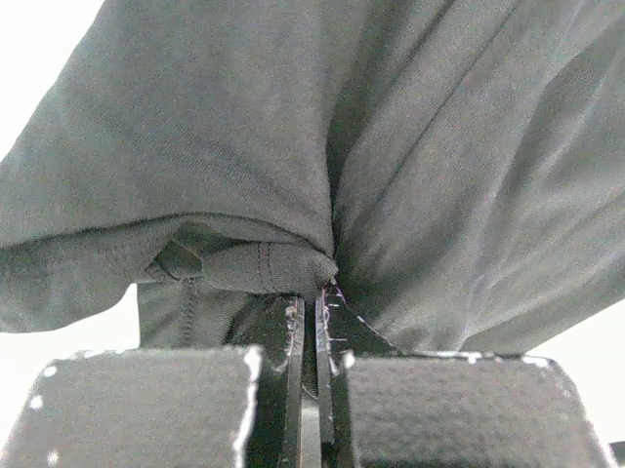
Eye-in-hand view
Estimate the depth separation of the spot at pixel (424, 319) relative to the spot at pixel (500, 99).
(A) 7.0 centimetres
(B) 3.6 centimetres
(B) 3.6 centimetres
Is the spot at pixel (375, 141) less than 20 centimetres from the camera?
(A) Yes
(B) No
(A) Yes
Could you check if the spot at pixel (40, 116) is closer to the camera than 20 centimetres?
(A) No
(B) Yes
(B) Yes
If you stretched a string from the spot at pixel (469, 23) straight to the spot at pixel (606, 333), how long would it be?
(A) 2.0 centimetres
(B) 19.8 centimetres
(C) 4.3 centimetres
(D) 9.2 centimetres
(B) 19.8 centimetres
Estimate how far from the lens the spot at pixel (244, 200) is.
(A) 3.1 centimetres
(B) 5.9 centimetres
(C) 21.3 centimetres
(D) 11.2 centimetres
(D) 11.2 centimetres
The spot at pixel (469, 23) and the spot at pixel (606, 333): which is further from the camera?
(A) the spot at pixel (469, 23)
(B) the spot at pixel (606, 333)
(B) the spot at pixel (606, 333)
What's the distance between the spot at pixel (40, 116) and the spot at pixel (500, 99)?
(A) 13.9 centimetres
(B) 19.6 centimetres
(A) 13.9 centimetres
